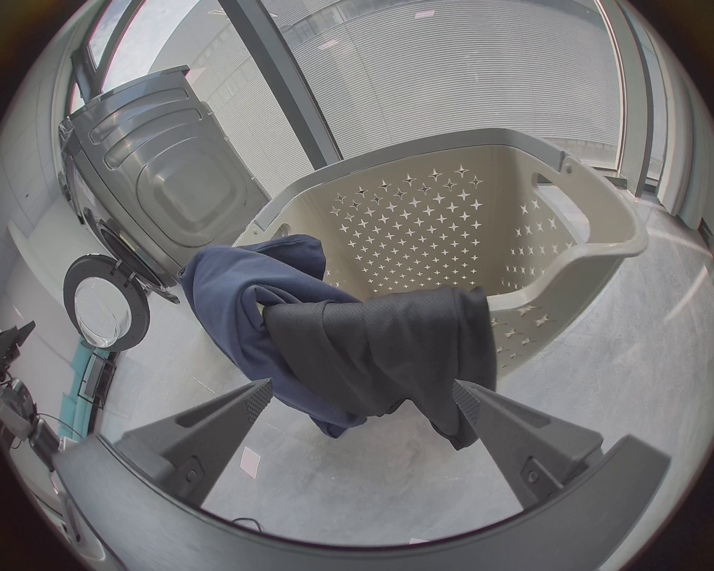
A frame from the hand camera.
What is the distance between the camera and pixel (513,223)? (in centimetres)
That's 23.1 cm.
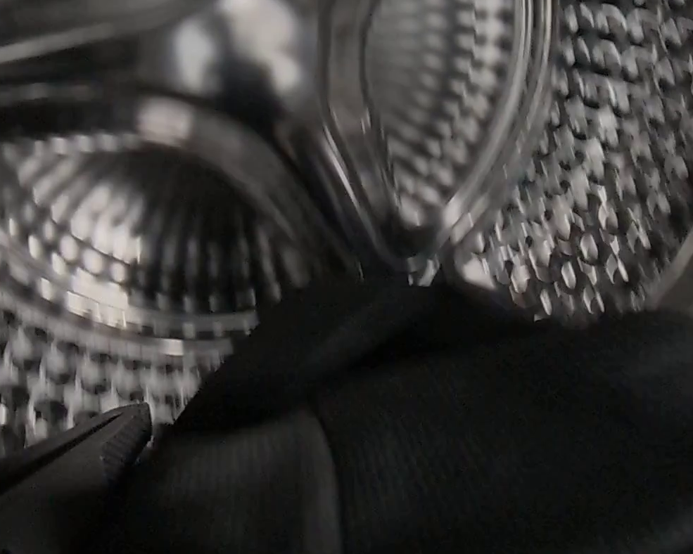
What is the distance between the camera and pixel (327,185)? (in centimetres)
That's 24.4 cm.
